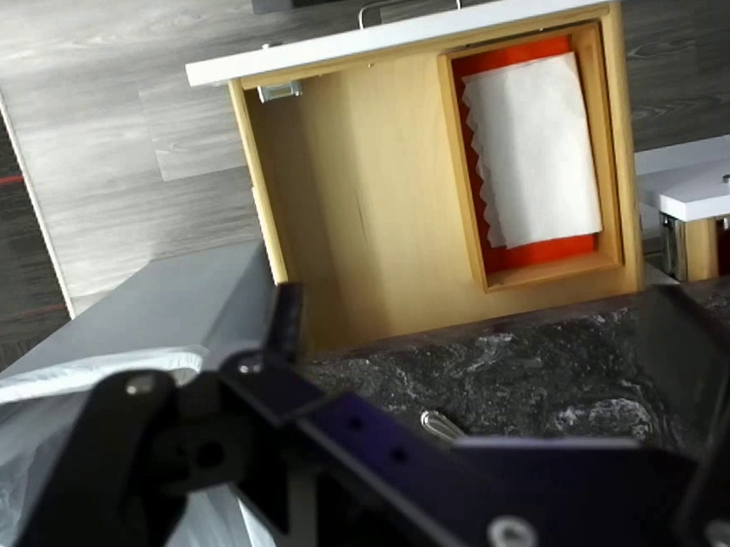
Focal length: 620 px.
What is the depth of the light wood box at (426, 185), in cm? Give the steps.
Real size ≈ 38.6 cm
Opposite edges: (261, 218), (632, 145)
Apparent size = √((632 − 261)² + (218 − 145)²) = 378 px
Distance from the camera = focal length × real size / apparent size = 620 × 38.6 / 378 = 63.3 cm
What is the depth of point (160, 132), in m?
1.399
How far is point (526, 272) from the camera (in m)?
0.696
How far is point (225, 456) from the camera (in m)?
0.114
